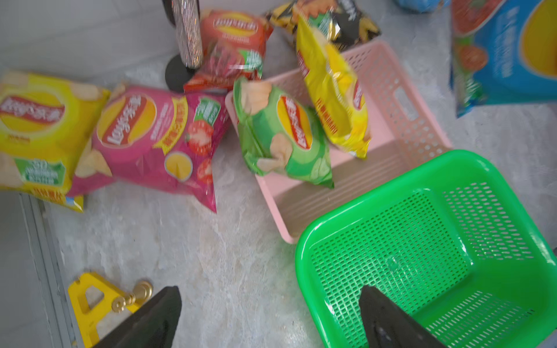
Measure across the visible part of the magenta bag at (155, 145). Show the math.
True size ≈ 17.1 cm
Edge pixels: (90, 139), (213, 152)
Apparent size = √((213 - 90)² + (152 - 139)²) = 124 px
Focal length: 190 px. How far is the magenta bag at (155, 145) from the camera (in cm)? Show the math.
Depth = focal length × true size / apparent size = 190 × 17.1 / 124 = 26.2 cm
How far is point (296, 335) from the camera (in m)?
0.323
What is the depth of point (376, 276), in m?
0.352
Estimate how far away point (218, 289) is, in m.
0.327
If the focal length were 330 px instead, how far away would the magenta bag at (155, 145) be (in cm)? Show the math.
Depth = focal length × true size / apparent size = 330 × 17.1 / 124 = 45.5 cm
